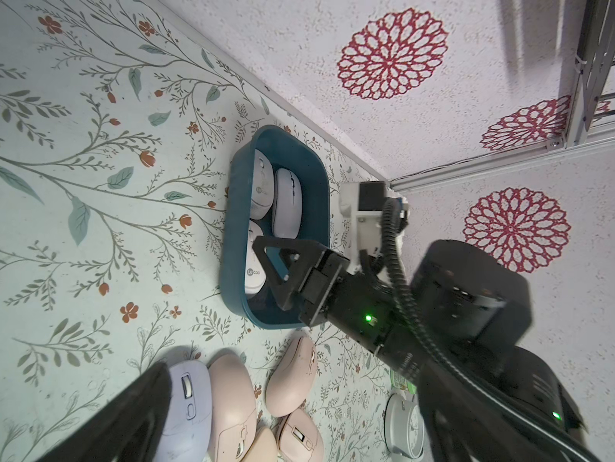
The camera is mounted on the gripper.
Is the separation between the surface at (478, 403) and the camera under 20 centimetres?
yes
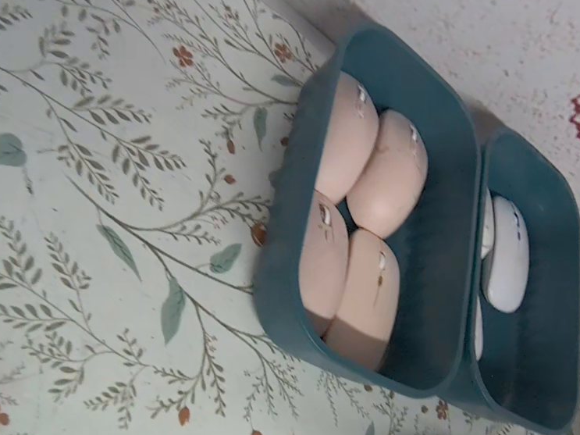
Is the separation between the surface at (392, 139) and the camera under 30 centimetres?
no
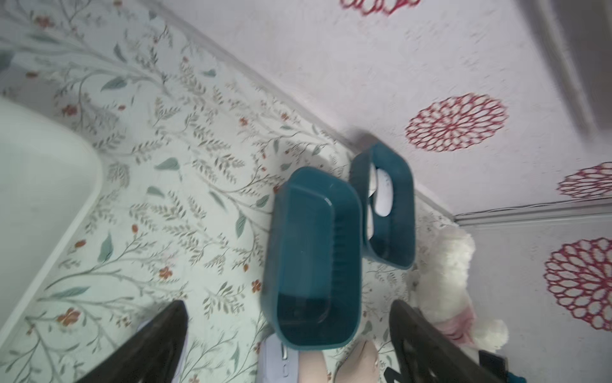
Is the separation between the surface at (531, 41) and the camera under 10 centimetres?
no
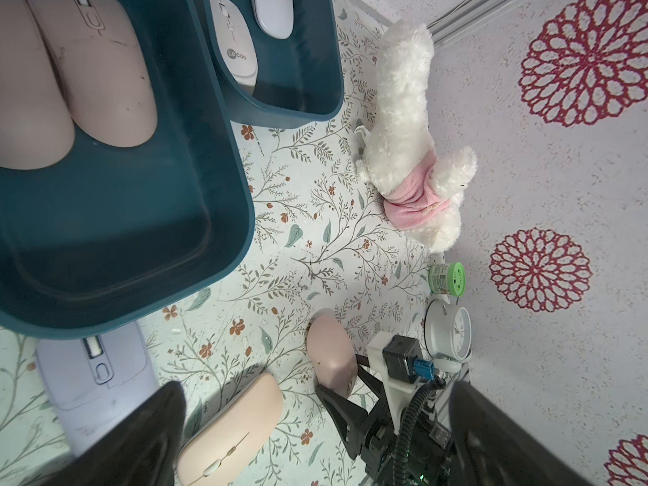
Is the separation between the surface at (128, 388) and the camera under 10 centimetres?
no
